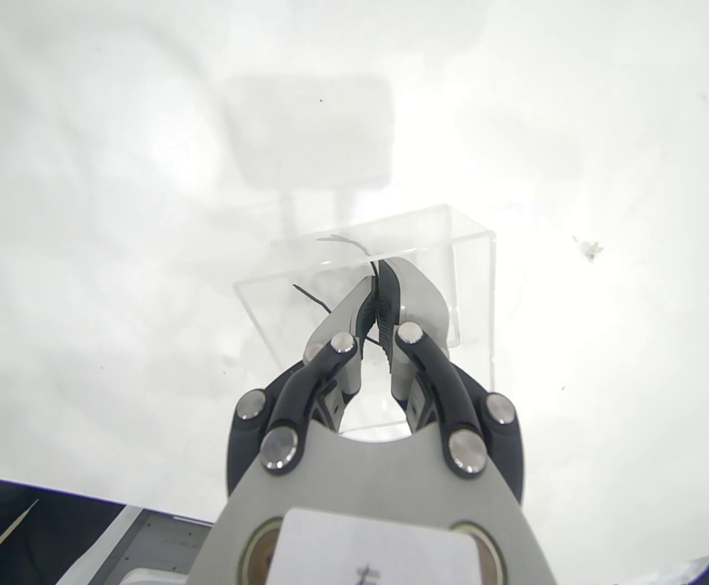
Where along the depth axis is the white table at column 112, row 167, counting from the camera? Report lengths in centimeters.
That's 11 centimeters.
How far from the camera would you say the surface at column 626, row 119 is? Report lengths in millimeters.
The camera is 107 millimeters from the surface at column 626, row 119.
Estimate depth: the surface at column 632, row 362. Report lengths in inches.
About 7 inches from the camera.
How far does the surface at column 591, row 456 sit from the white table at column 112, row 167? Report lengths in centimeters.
Close to 39 centimeters.
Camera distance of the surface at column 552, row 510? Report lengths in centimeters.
Roughly 26 centimeters from the viewpoint.
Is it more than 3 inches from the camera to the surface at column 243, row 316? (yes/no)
yes
